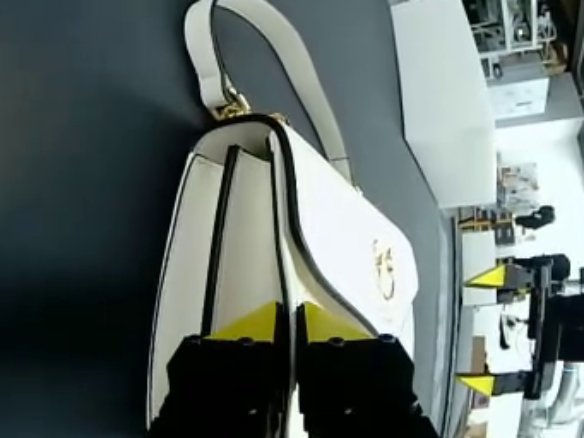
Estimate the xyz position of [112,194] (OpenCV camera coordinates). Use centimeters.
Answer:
(-6.7, -0.8, 12.4)

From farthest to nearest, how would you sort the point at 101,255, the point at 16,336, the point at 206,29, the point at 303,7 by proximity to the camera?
the point at 303,7
the point at 206,29
the point at 101,255
the point at 16,336

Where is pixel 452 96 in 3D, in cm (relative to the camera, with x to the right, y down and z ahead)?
(26.2, -19.2, 52.0)

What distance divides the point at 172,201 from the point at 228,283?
0.047 m

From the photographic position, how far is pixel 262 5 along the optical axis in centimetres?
19.3

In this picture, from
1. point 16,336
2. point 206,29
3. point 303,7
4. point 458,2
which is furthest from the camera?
point 458,2

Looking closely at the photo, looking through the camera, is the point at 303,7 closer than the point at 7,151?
No

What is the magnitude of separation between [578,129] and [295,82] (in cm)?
599.0

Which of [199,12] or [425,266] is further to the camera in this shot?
[425,266]

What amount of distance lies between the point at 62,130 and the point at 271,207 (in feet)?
0.266

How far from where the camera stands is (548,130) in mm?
4414

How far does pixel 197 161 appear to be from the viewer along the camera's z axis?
0.154 metres

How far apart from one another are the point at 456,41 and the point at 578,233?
17.648ft

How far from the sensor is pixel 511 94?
13.485 ft

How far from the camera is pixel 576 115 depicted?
154.83 inches

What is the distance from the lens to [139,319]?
13.0cm

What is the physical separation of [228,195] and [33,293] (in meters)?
0.080

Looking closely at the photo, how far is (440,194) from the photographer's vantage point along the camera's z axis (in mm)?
709

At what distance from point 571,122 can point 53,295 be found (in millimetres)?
5951

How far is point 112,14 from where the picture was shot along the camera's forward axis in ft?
0.393

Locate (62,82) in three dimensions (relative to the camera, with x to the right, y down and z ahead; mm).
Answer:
(-82, -46, 104)

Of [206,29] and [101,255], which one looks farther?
[206,29]

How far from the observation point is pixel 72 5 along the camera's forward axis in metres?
0.103
